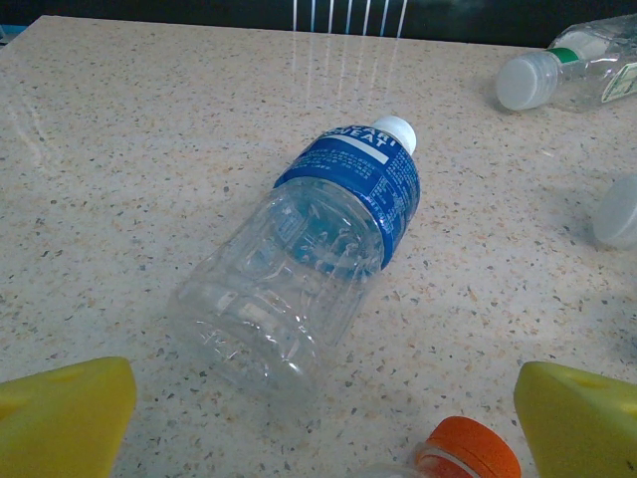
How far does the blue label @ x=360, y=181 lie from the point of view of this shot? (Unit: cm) about 15.6 centimeters
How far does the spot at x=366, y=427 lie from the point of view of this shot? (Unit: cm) about 15.5 centimeters
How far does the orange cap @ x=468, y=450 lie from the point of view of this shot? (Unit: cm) about 12.3 centimeters
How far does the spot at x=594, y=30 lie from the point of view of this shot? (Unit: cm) about 30.8 centimeters
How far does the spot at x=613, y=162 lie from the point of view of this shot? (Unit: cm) about 28.5 centimeters
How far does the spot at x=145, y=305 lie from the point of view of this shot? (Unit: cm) about 18.4 centimeters
